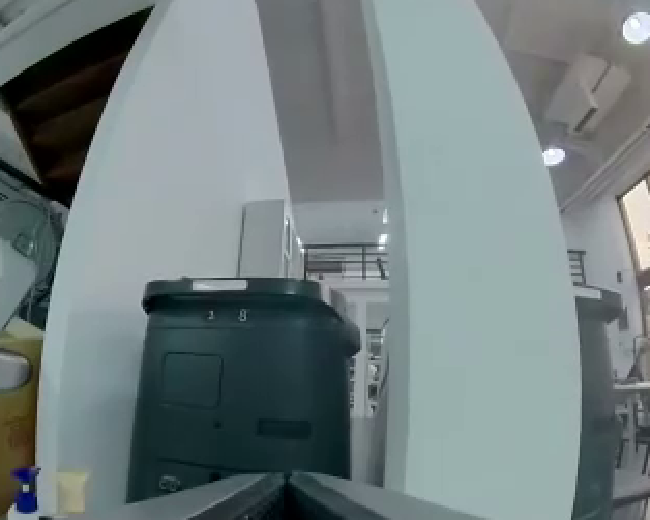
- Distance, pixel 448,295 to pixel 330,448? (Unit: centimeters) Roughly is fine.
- 47 centimeters
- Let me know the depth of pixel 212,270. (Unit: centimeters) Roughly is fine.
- 152 centimeters
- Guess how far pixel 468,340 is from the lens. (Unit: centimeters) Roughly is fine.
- 32 centimeters
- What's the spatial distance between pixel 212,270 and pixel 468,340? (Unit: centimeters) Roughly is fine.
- 140 centimeters
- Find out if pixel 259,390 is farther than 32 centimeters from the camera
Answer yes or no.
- Yes
